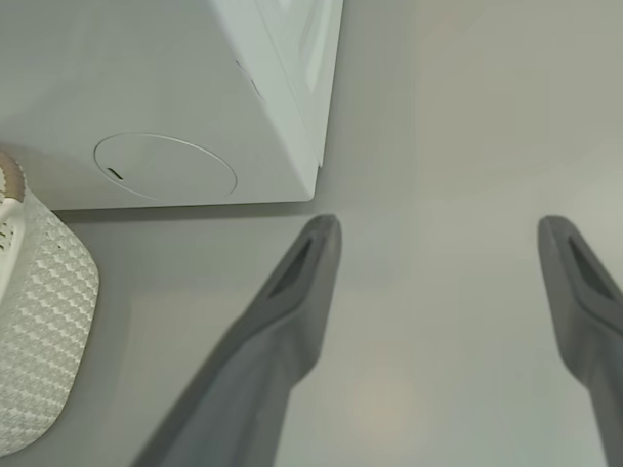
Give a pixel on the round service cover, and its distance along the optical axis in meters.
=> [165, 166], 0.434 meters
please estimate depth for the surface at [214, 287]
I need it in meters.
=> 0.477 meters
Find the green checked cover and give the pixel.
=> green checked cover not visible
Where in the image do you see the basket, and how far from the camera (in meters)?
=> [45, 298], 0.417 meters
